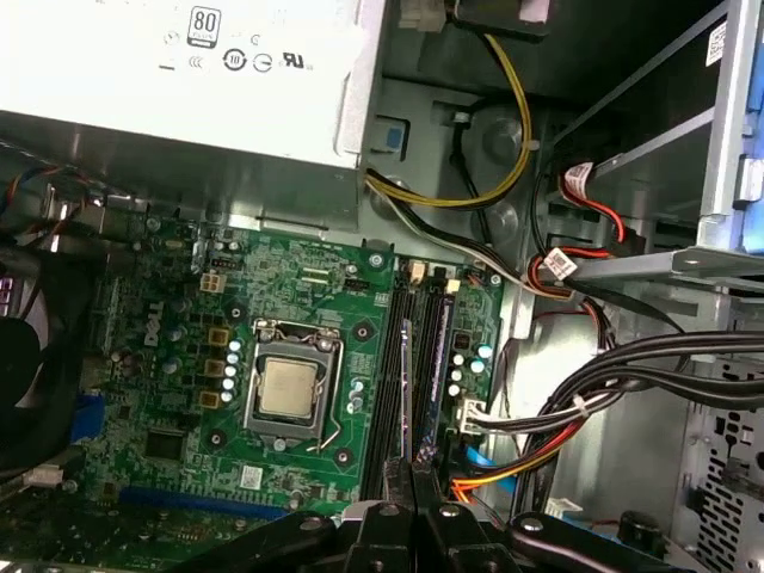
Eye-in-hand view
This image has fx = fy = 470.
[request] I need the width of the CPU socket seen at (288, 387).
[reply] 0.050 meters.
[request] From this vantage point, how far off is the CPU socket seen at (288, 387)?
[reply] 0.274 meters.
[request] Estimate the camera's range to the grey power supply seen at (180, 72).
[reply] 0.138 meters.
